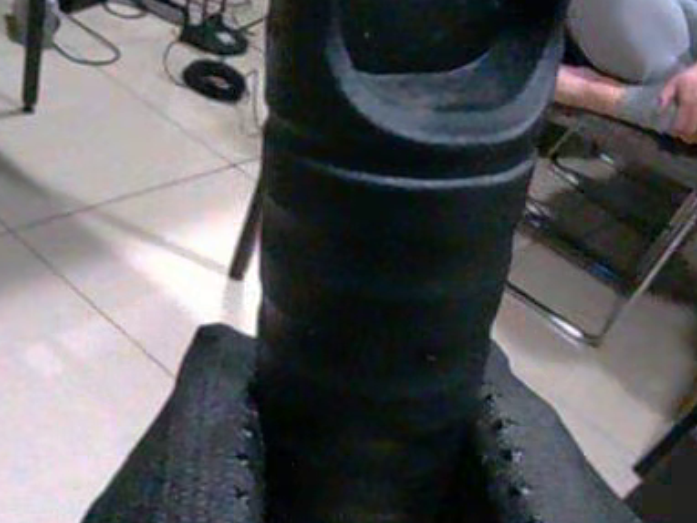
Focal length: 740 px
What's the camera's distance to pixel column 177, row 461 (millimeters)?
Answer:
about 64 mm
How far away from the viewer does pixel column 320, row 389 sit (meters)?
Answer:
about 0.07 m
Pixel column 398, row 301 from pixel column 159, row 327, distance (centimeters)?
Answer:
about 101 cm
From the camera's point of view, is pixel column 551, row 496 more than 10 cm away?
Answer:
no
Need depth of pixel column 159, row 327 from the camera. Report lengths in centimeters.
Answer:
about 103 cm
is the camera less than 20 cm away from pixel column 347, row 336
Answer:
yes
